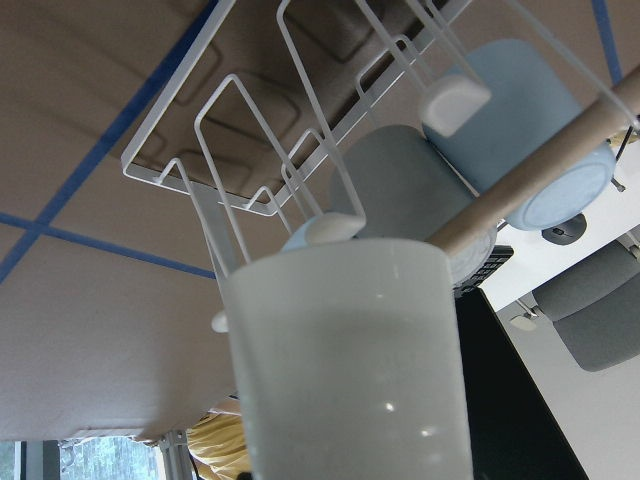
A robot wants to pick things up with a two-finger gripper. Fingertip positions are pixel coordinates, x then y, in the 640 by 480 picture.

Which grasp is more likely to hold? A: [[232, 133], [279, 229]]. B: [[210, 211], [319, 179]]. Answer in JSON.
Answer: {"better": "B", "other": "misses"}

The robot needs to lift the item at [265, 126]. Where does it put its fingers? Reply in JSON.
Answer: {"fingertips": [[193, 223], [327, 150]]}

